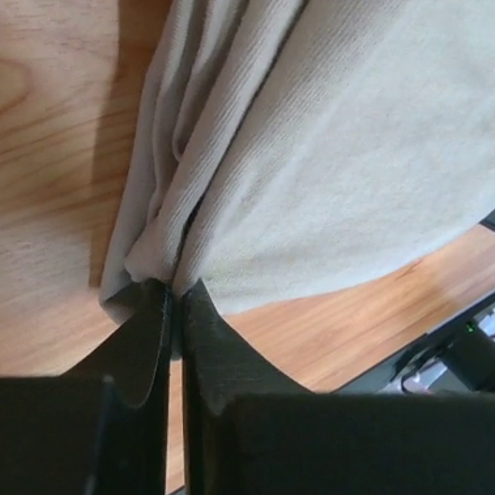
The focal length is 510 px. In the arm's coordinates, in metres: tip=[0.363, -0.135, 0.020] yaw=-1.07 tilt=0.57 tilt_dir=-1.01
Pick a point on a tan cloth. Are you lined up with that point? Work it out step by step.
Tan cloth: at (388, 12)
Going straight down, the gripper lands at: (156, 260)
Gap right in the picture ≈ 0.047 m
Gap up in the picture ≈ 0.075 m
Picture right, in the arm's axes = (cos(yaw), sin(yaw)) = (cos(-1.07), sin(-1.07)) = (0.480, -0.877)
Picture up, in the arm's axes = (-sin(yaw), cos(yaw)) = (0.877, 0.480)
Move = gap right × picture right + gap up × picture up = 0.047 × (0.480, -0.877) + 0.075 × (0.877, 0.480) = (0.088, -0.005) m
Target = tip + move = (0.363, -0.135) + (0.088, -0.005) = (0.451, -0.140) m
Length of the move = √(0.088² + (-0.005)²) = 0.088 m
Lined up (within 0.02 m)? 0.088 ≥ 0.02, so no
